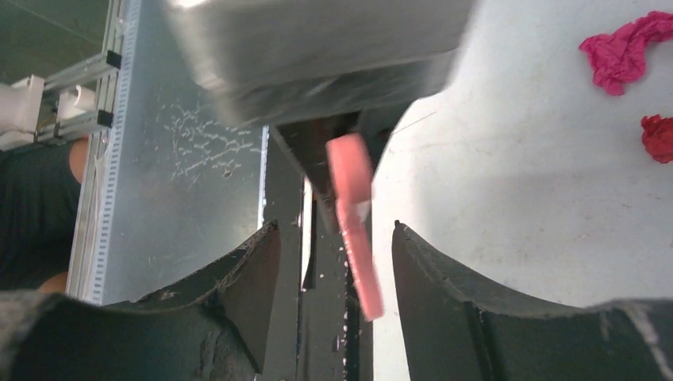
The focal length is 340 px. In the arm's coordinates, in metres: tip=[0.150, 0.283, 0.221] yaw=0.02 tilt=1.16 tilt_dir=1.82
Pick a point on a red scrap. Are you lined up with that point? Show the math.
Red scrap: at (657, 126)
Going straight down, the gripper lands at: (437, 248)
Offset right in the picture ≈ 0.173 m
Offset up in the picture ≈ 0.086 m
Picture right, in the arm's axes = (cos(yaw), sin(yaw)) = (cos(0.02), sin(0.02)) = (1.000, 0.020)
Picture up, in the arm's axes = (-sin(yaw), cos(yaw)) = (-0.020, 1.000)
Move = offset right × picture right + offset up × picture up = 0.173 × (1.000, 0.020) + 0.086 × (-0.020, 1.000) = (0.171, 0.089) m
New position = tip + move = (0.150, 0.283) + (0.171, 0.089) = (0.321, 0.372) m
Distance to move = √(0.171² + 0.089²) = 0.193 m
Lined up (within 0.02 m)? 0.193 ≥ 0.02, so no
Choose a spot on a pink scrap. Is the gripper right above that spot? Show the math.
Pink scrap: at (615, 51)
Going straight down, the gripper lands at: (437, 248)
Offset right in the picture ≈ 0.159 m
Offset up in the picture ≈ 0.158 m
Picture right, in the arm's axes = (cos(yaw), sin(yaw)) = (cos(0.02), sin(0.02)) = (1.000, 0.020)
Picture up, in the arm's axes = (-sin(yaw), cos(yaw)) = (-0.020, 1.000)
Move = offset right × picture right + offset up × picture up = 0.159 × (1.000, 0.020) + 0.158 × (-0.020, 1.000) = (0.156, 0.161) m
New position = tip + move = (0.150, 0.283) + (0.156, 0.161) = (0.306, 0.444) m
Distance to move = √(0.156² + 0.161²) = 0.224 m
Lined up (within 0.02 m)? 0.224 ≥ 0.02, so no
